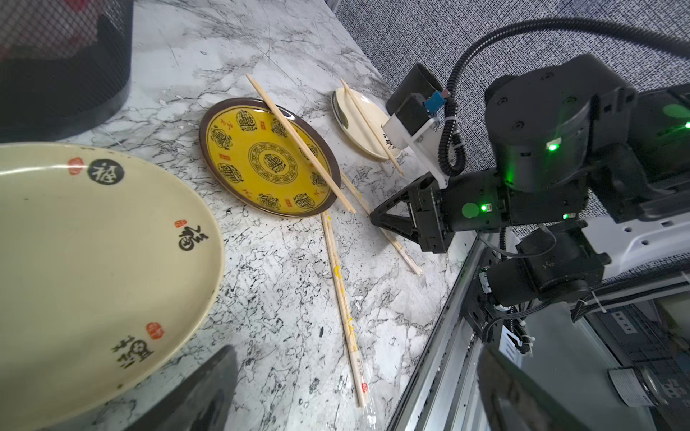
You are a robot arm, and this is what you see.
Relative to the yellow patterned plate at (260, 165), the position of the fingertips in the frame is lower.
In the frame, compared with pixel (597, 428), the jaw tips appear higher.
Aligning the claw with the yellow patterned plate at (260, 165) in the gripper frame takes 9.7 centimeters left and 2.2 centimeters up.
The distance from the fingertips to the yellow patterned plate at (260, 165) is 21.0 centimeters.
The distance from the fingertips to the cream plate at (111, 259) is 16.2 centimeters.
